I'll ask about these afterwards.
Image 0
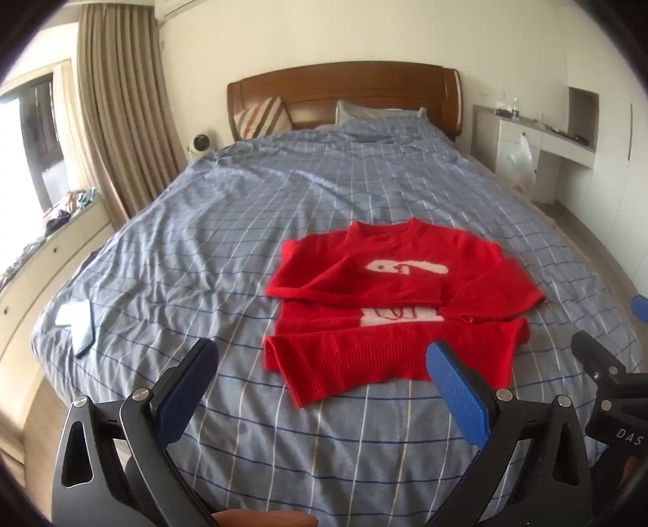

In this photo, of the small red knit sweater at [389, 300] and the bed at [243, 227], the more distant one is the bed.
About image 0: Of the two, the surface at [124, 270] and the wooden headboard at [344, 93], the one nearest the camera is the surface at [124, 270].
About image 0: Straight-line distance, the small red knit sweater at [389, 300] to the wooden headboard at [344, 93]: 174.0 centimeters.
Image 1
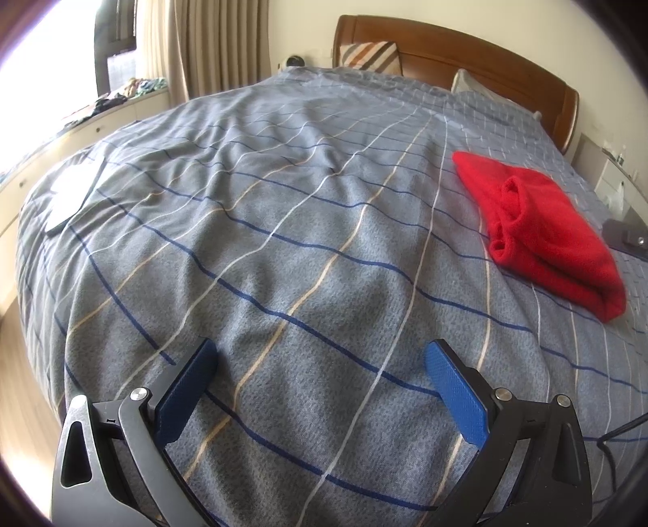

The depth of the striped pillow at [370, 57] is 117.5 centimeters.
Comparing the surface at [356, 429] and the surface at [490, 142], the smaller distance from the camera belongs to the surface at [356, 429].
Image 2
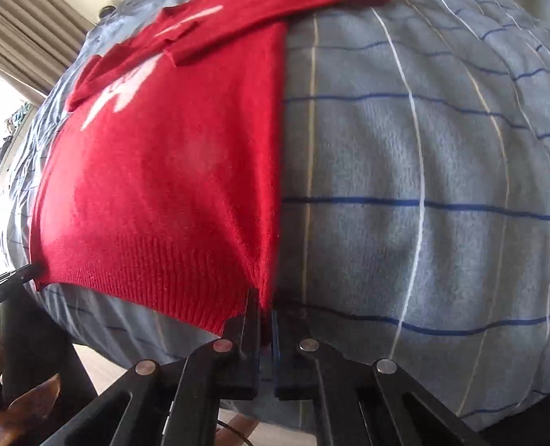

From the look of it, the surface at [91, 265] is 14.7 centimeters from the camera.
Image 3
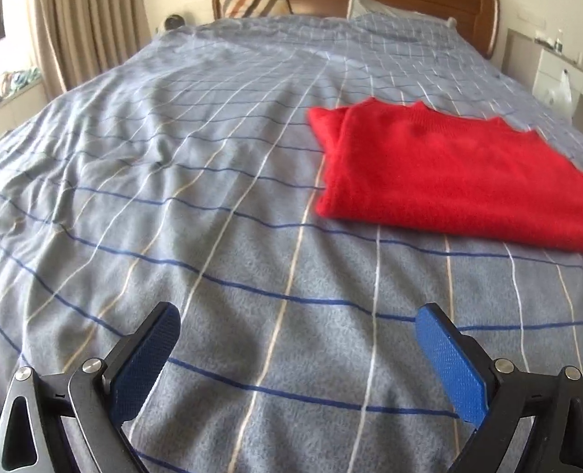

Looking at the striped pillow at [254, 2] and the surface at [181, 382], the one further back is the striped pillow at [254, 2].
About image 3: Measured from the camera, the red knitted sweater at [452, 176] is 20.1 centimeters away.
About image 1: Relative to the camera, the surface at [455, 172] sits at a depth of 26.0 centimeters.
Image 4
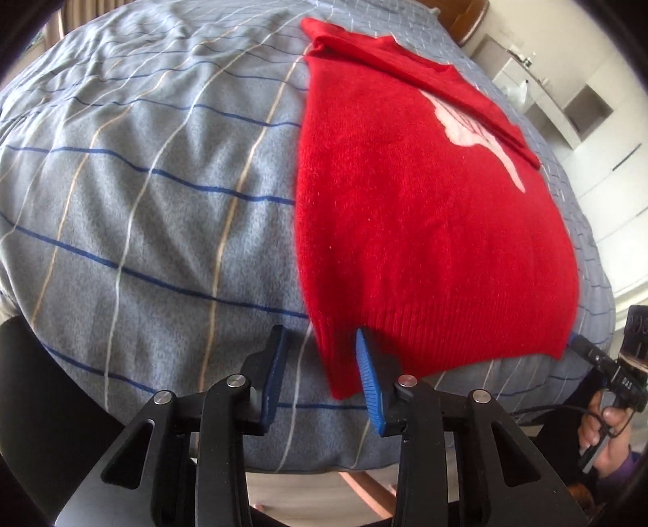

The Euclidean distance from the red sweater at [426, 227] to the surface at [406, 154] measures 4.9 centimeters.
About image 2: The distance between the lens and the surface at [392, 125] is 9.5 centimeters.
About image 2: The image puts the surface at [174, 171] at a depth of 12.5 centimeters.
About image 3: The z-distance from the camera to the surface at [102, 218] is 19.1 centimeters.
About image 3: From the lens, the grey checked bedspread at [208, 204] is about 19.5 centimeters away.
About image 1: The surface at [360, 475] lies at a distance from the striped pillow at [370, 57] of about 186.1 centimeters.
